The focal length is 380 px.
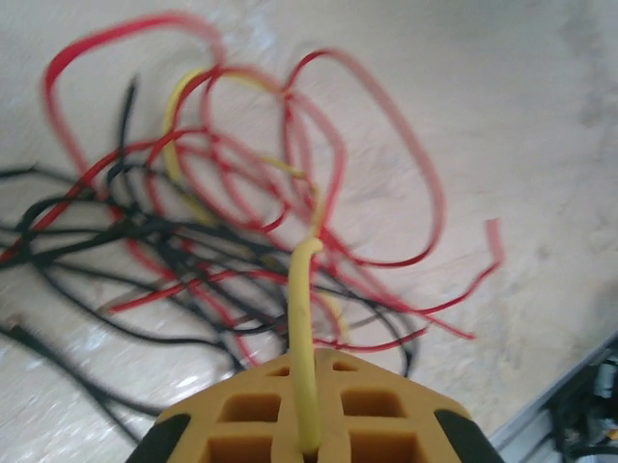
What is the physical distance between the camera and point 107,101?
0.513 feet

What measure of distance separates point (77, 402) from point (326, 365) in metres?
0.126

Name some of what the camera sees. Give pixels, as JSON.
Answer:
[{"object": "black cables", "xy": [116, 237]}, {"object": "red cables", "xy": [413, 154]}, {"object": "yellow cable", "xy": [305, 299]}]

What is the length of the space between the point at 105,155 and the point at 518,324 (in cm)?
33.2

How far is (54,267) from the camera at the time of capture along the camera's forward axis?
0.146 meters

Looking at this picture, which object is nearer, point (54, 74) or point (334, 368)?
point (334, 368)

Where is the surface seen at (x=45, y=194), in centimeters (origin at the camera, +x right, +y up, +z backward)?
(-10.1, 1.4, -14.5)

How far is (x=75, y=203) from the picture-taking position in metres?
0.150

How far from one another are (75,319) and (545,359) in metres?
0.378

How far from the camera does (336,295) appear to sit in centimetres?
21.8

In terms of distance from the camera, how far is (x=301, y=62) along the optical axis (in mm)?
207

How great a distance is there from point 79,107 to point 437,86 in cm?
22.4

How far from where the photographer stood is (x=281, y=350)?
20.0 centimetres

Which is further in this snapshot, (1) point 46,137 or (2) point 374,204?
(2) point 374,204

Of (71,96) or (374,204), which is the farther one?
(374,204)

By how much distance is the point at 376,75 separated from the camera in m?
0.235

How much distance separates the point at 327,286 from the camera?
0.707 feet

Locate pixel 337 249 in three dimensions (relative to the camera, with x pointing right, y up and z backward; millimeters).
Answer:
(19, -12, -219)
